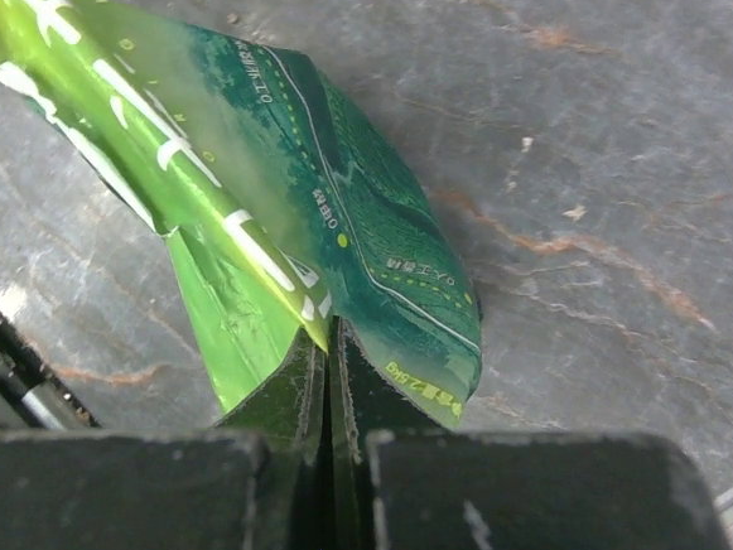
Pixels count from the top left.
Looking at this photo, what's the depth of pixel 641,294? In mm, please. Approx. 315mm.
Checking: how far is pixel 52,228 from my camera right now? In mm, please. Approx. 340mm.
Measure the straight-line distance from pixel 641,294 to pixel 661,236. In mm, please. Approx. 34mm.
What's the range from the camera to pixel 661,236? In mm, please. Approx. 309mm.
Work out how far pixel 52,228 is from pixel 722,428. In mm, please. Approx. 426mm.
From the camera, how far is pixel 710,236? In mm, please. Approx. 307mm.
Estimate depth: pixel 536,346. In mm, please. Approx. 325mm.
